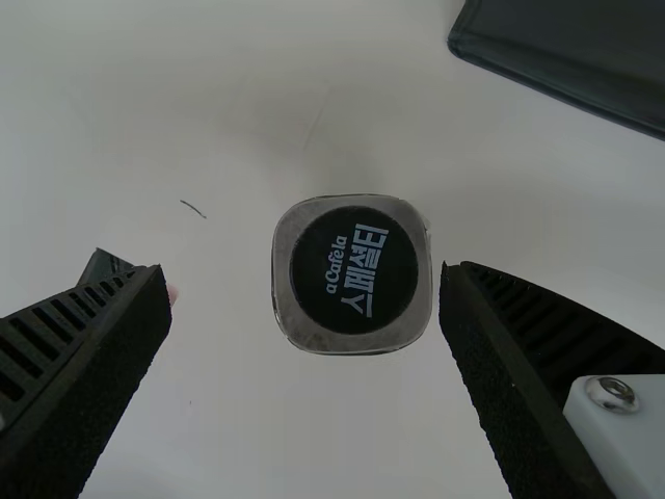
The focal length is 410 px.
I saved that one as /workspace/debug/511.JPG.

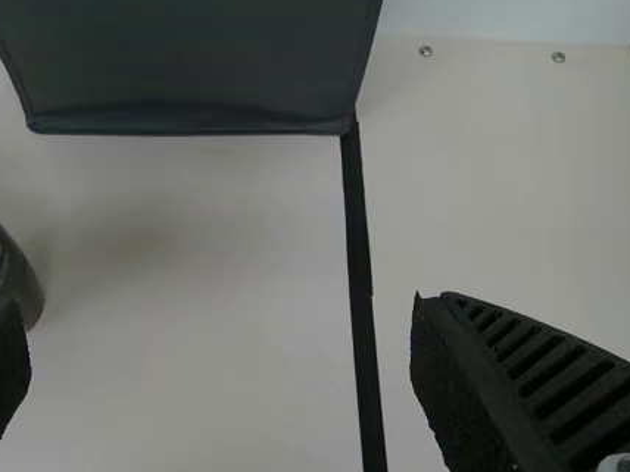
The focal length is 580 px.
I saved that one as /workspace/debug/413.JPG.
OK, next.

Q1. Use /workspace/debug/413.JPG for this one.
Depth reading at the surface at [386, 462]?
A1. Somewhere near 412 mm.

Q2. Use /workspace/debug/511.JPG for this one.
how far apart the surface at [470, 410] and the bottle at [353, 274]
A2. I get 202 mm.

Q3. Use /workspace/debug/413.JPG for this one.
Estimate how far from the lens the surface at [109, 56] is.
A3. Roughly 443 mm from the viewpoint.

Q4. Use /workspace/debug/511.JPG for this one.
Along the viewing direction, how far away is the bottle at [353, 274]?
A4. The depth is 120 mm.

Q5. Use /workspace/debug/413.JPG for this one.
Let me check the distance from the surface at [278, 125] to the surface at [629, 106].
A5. I'd say 355 mm.

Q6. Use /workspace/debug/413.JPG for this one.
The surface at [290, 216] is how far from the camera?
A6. 501 mm.

